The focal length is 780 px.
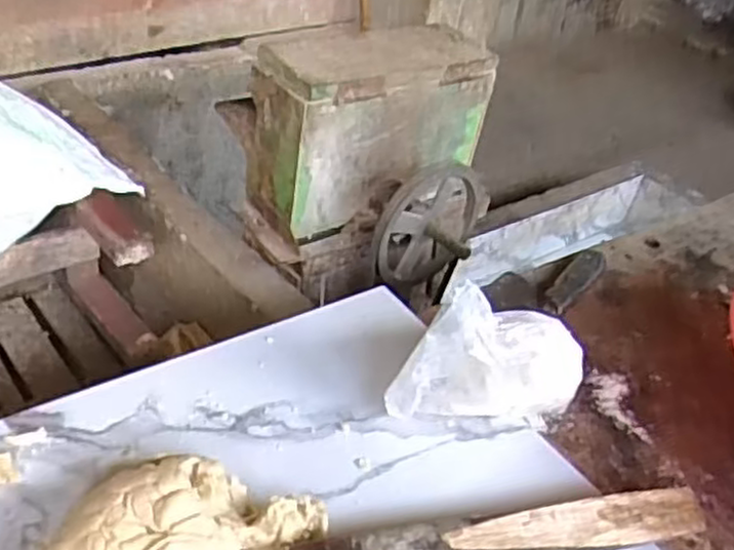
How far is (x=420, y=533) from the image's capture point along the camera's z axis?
0.503 metres

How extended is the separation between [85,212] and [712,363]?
30.90 inches

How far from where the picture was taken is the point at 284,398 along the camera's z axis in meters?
0.627

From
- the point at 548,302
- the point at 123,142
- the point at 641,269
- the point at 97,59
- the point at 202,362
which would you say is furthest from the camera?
the point at 97,59

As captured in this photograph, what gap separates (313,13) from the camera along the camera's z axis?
1.963 m

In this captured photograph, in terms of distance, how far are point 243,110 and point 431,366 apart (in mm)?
657

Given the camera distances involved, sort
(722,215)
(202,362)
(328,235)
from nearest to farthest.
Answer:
(202,362), (722,215), (328,235)

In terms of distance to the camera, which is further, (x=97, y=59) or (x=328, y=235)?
(x=97, y=59)

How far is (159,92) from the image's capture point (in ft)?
5.467

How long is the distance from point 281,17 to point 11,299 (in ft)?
3.314

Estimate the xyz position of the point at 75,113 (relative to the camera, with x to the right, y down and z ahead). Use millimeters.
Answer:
(-516, -286, 1377)

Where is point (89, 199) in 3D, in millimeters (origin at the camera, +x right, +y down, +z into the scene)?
(-376, -102, 1054)

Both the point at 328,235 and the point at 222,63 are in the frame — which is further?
the point at 222,63

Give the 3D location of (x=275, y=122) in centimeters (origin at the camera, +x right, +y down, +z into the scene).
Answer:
(-12.2, -20.3, 103.7)

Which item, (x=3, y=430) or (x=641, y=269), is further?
(x=641, y=269)

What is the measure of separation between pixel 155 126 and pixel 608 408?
130.0 cm

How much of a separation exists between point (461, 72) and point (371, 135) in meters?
0.166

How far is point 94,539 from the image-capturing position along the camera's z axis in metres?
0.460

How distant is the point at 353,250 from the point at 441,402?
1.758 feet

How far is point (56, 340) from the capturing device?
3.926ft

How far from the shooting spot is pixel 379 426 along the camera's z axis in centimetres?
61.7

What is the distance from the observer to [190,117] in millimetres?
1740

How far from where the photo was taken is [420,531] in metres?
0.504
